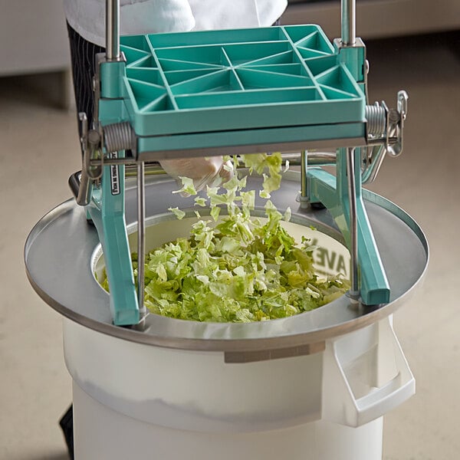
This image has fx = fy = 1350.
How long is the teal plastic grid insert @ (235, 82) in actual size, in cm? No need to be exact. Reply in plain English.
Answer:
The true length of the teal plastic grid insert @ (235, 82), not its pixel size, is 33 cm.
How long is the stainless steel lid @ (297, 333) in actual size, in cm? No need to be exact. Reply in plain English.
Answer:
The true length of the stainless steel lid @ (297, 333), not its pixel size, is 61 cm.
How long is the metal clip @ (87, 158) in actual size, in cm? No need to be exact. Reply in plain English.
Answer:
The true length of the metal clip @ (87, 158), not its pixel size, is 13 cm.
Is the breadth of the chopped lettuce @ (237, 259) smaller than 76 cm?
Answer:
Yep
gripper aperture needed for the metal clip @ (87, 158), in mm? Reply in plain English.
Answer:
The metal clip @ (87, 158) is approximately 27 mm in width.
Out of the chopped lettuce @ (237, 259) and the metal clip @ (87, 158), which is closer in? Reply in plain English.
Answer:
From the camera's viewpoint, the closer of the chopped lettuce @ (237, 259) and the metal clip @ (87, 158) is the metal clip.
